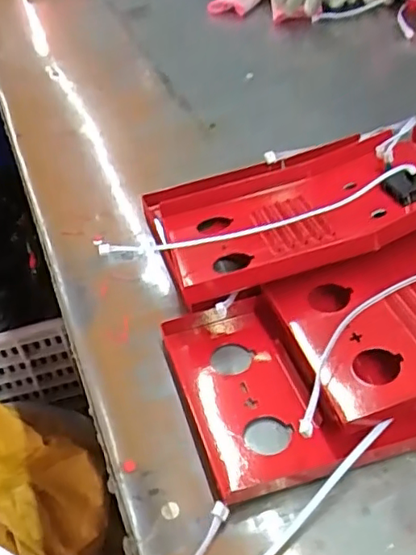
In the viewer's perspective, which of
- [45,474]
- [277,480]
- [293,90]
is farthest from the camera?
[45,474]

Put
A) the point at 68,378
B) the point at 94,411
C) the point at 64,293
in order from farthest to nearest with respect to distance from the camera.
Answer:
the point at 68,378 → the point at 64,293 → the point at 94,411

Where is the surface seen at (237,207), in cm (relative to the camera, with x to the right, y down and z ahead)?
(2.7, -6.3, 55.8)

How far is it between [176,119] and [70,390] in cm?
72.3

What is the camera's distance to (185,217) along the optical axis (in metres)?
0.561

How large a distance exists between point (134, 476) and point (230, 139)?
1.328 feet

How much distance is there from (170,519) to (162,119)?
19.51 inches

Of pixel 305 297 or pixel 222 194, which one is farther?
pixel 222 194

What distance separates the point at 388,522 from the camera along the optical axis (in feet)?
1.112

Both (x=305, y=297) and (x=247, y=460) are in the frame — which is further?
(x=305, y=297)

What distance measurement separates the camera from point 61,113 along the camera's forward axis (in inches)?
27.78

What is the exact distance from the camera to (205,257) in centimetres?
48.7

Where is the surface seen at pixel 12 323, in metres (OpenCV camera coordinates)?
(-0.362, 0.086, 1.078)

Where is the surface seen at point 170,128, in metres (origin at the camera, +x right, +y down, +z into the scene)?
(-0.044, -0.169, 0.696)

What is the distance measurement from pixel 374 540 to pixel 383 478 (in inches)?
1.70

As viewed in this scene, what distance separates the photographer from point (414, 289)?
1.394 ft

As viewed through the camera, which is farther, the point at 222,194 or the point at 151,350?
the point at 222,194

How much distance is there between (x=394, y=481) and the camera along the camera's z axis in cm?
36.0

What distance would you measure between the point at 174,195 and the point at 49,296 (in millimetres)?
615

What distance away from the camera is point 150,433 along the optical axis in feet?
1.300

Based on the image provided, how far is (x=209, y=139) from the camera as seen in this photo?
2.165 feet

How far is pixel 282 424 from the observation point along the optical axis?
15.33 inches

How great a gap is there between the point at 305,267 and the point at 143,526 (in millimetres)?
211
